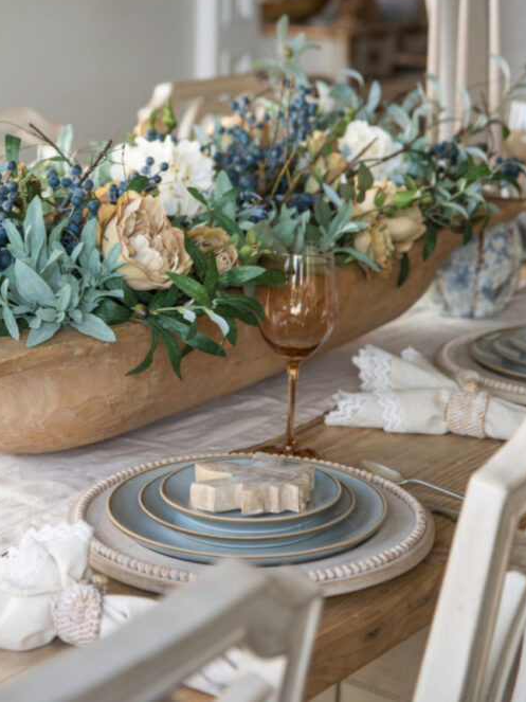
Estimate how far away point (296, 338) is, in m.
1.119
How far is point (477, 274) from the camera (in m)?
1.737
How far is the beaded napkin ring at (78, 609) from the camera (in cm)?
82.5
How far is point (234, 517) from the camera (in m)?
0.979
